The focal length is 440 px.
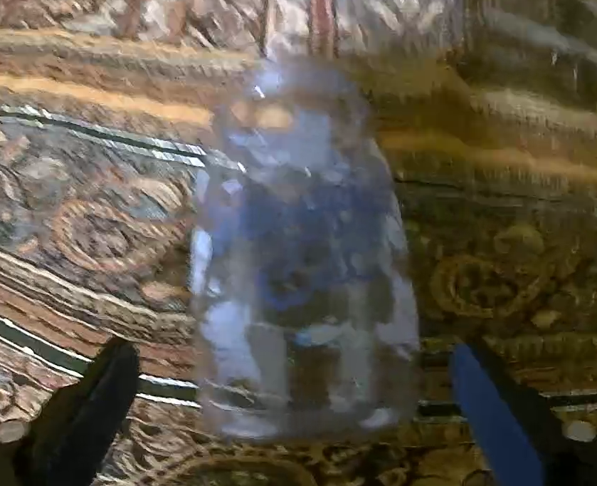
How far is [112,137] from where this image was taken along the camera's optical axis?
7.71 inches

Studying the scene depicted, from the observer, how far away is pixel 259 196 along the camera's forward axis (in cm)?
12.2

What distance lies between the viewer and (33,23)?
8.73 inches

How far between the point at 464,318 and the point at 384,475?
0.07m

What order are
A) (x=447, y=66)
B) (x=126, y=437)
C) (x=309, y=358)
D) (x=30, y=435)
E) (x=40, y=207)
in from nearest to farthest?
(x=30, y=435) < (x=309, y=358) < (x=126, y=437) < (x=40, y=207) < (x=447, y=66)

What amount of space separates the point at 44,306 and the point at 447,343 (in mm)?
174

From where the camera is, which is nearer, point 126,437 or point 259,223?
point 259,223

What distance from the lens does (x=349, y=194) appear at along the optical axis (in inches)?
4.86

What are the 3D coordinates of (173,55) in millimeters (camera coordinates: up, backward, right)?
(100, -213, -67)

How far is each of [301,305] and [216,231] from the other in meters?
0.03

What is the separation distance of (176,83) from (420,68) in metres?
0.13

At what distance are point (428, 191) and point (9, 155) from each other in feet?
0.70

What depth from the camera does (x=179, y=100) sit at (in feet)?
0.67

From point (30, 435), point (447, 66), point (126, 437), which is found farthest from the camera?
point (447, 66)

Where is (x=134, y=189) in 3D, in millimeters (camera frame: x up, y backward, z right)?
(23, -187, -74)

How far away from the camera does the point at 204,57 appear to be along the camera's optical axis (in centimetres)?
21.3

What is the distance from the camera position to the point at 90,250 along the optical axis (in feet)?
0.58

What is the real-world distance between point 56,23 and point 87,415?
25.1 cm

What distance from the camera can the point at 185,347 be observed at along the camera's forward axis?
0.17 metres

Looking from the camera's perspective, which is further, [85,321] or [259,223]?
[85,321]

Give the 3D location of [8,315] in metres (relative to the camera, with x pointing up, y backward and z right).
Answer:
(-0.035, -0.166, -0.132)

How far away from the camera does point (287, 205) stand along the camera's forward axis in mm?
120

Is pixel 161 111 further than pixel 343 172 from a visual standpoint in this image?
Yes
